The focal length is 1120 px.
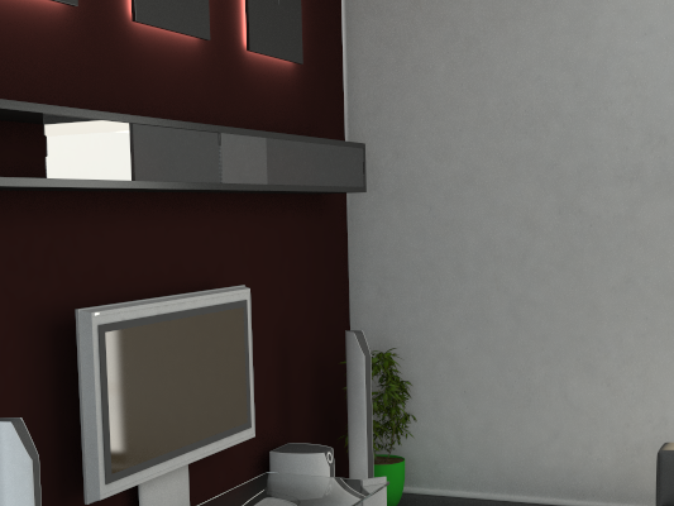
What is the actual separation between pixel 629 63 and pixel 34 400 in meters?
4.08

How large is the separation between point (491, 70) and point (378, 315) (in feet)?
5.67

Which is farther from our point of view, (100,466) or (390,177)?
(390,177)

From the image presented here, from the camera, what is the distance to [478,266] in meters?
7.14

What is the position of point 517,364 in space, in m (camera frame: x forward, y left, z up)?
(7.07, -1.14, -0.71)

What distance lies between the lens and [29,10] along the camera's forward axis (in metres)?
4.52

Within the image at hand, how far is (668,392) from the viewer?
671 cm

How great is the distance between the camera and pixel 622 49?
6742 millimetres

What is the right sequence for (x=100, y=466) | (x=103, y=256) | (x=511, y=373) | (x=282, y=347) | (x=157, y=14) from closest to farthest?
(x=100, y=466) → (x=103, y=256) → (x=157, y=14) → (x=282, y=347) → (x=511, y=373)

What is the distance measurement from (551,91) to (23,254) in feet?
12.1

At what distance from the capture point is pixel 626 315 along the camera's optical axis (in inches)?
267

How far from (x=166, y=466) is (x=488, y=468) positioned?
280 cm

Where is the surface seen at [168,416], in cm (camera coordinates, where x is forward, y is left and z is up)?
(504, 76, -74)

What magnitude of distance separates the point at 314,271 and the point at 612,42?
224 centimetres

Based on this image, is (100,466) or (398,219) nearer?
(100,466)

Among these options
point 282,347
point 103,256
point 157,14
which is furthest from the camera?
point 282,347

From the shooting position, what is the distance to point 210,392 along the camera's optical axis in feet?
17.7

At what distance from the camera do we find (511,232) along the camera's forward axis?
23.1 feet

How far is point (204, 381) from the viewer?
534cm

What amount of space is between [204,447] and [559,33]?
3.38 metres

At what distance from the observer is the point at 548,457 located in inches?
276

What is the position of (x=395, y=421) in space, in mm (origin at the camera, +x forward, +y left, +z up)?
(7410, -386, -1122)
